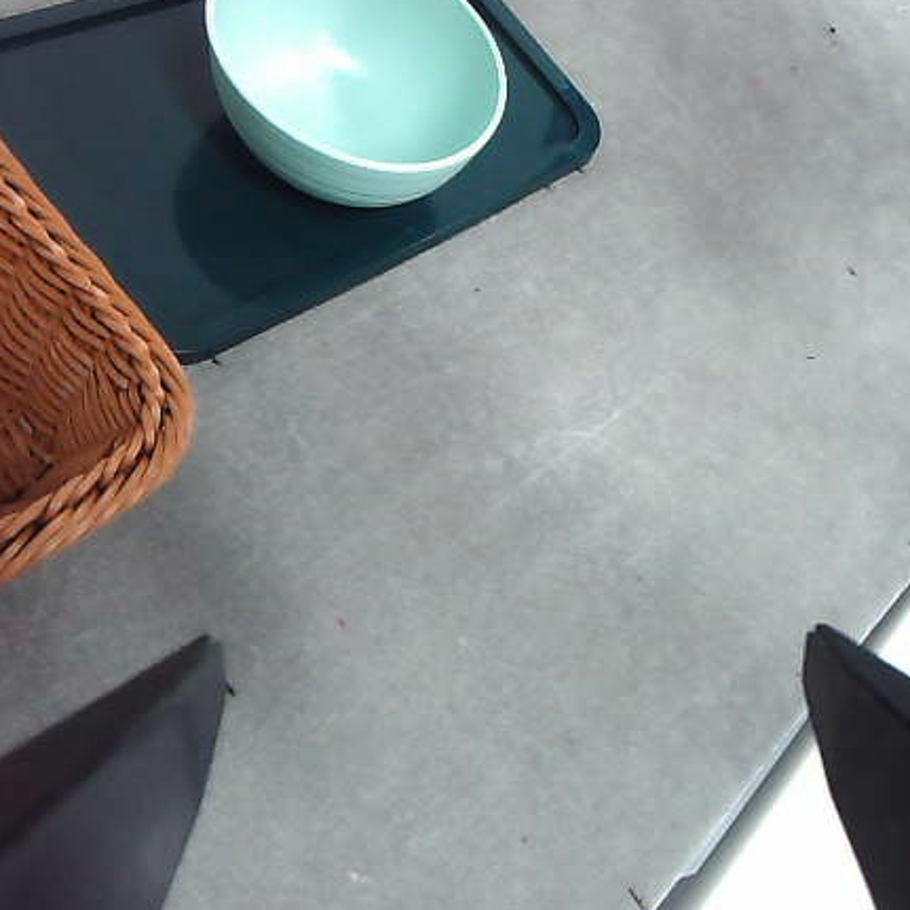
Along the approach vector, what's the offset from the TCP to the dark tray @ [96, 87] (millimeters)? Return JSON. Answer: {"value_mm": 313}
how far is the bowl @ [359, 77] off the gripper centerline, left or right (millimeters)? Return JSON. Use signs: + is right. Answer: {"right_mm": -74}
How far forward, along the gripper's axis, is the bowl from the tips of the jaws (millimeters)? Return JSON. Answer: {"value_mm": 367}
